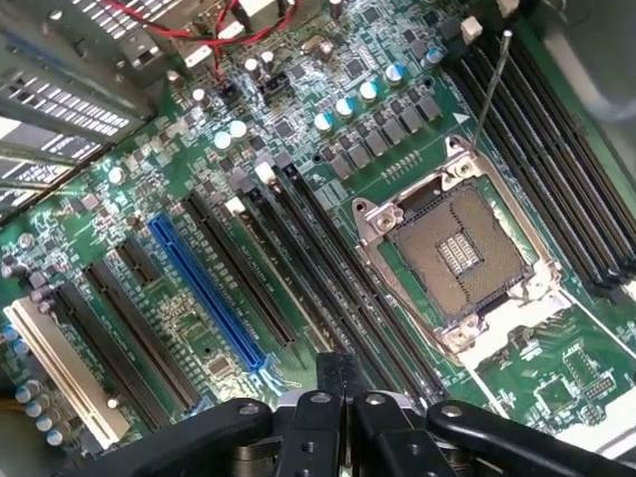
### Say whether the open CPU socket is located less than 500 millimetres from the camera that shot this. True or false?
True.

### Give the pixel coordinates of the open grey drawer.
Not in this picture.

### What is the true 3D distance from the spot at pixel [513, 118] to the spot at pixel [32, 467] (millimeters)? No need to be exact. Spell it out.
Two hundred ninety-three millimetres.

